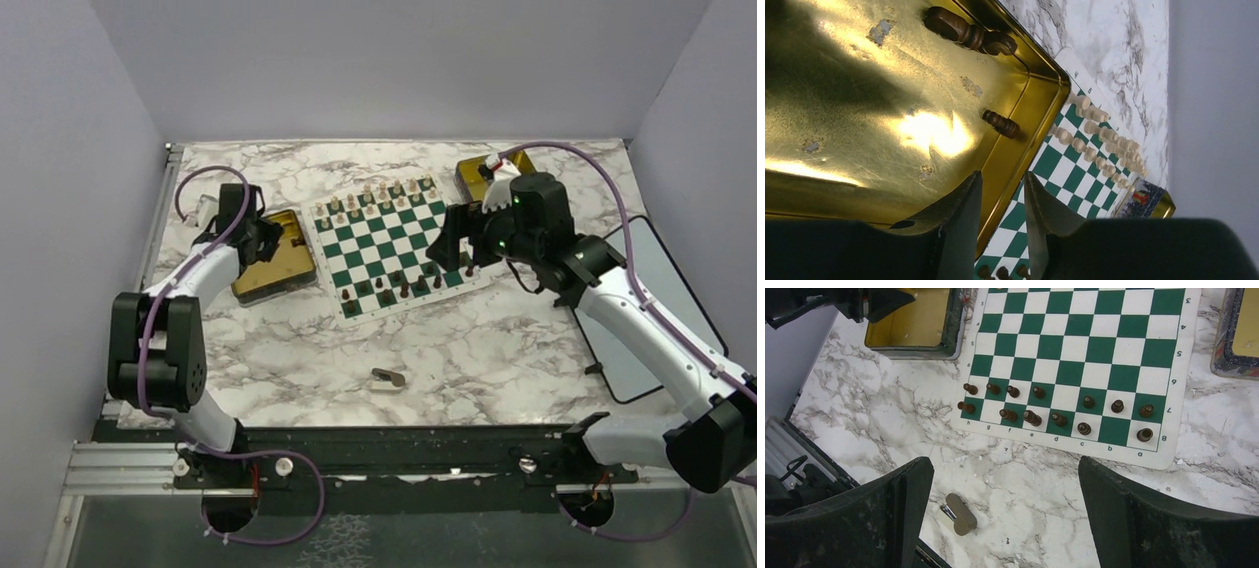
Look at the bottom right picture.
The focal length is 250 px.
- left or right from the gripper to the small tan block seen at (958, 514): Left.
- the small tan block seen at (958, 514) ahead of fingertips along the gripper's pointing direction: 6.6 centimetres.
